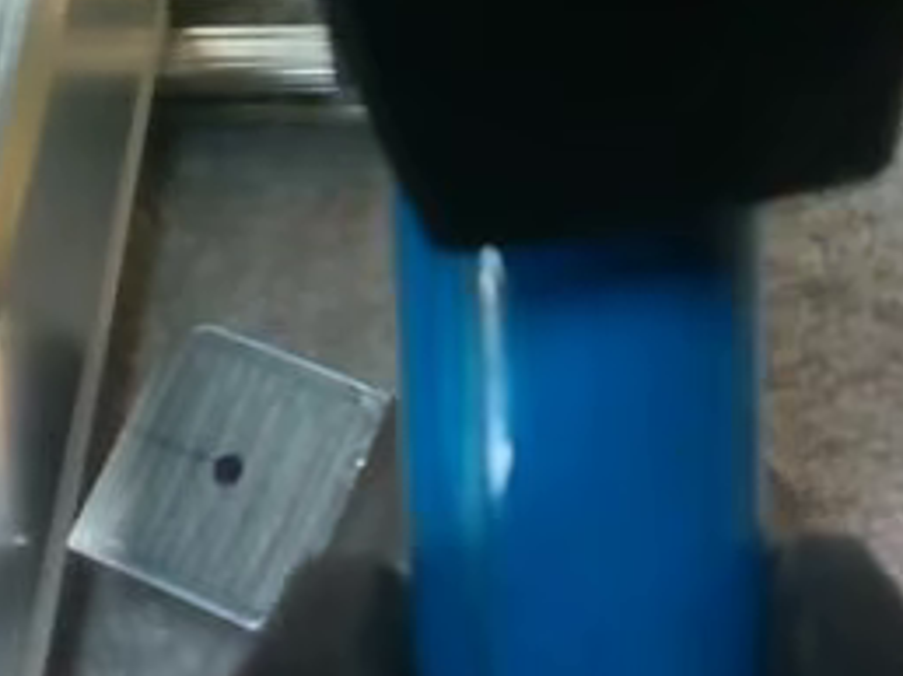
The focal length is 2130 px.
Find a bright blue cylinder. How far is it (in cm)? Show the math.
Location: (579, 373)
Edges: (415, 533), (758, 527)
Span in pixels = sqrt((758 - 415)^2 + (533 - 527)^2) = 343 px
True span ≈ 1.4 cm
Distance = focal length * true span / span in pixels = 2130 * 1.4 / 343 = 8.7 cm
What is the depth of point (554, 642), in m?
0.086
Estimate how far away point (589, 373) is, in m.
0.084
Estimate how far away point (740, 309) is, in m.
0.087
